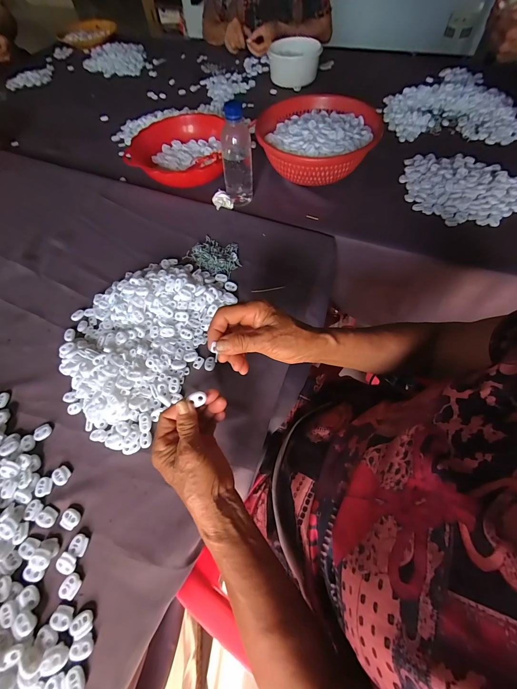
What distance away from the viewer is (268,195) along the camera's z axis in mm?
650

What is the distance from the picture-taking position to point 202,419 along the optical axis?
0.327m

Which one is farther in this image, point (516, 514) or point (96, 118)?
point (96, 118)

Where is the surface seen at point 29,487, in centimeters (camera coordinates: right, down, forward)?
(-28.4, 17.7, 35.7)

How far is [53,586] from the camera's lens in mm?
313

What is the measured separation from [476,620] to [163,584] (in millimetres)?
292

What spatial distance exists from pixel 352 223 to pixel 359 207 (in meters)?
0.059

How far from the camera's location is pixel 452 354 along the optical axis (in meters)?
0.331

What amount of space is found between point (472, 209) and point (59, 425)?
32.18 inches

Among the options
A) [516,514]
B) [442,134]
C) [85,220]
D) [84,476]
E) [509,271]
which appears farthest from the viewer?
[442,134]

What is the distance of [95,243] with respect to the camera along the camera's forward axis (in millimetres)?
586

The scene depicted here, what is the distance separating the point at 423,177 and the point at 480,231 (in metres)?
0.177

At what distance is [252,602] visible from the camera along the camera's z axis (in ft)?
0.825

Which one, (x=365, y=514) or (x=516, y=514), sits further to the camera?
(x=365, y=514)

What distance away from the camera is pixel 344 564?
235mm

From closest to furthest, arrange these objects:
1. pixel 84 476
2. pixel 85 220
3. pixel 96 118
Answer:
pixel 84 476 < pixel 85 220 < pixel 96 118

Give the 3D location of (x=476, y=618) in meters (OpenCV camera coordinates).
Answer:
(0.117, 0.147, 0.154)

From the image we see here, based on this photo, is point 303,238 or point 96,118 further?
point 96,118

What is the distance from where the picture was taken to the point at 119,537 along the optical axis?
0.336 m

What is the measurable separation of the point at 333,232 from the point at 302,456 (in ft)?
1.425

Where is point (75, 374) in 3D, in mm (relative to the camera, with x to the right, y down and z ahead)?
(-267, 43, 420)

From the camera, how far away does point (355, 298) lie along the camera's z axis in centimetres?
73.3

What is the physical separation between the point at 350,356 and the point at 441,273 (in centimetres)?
35.5
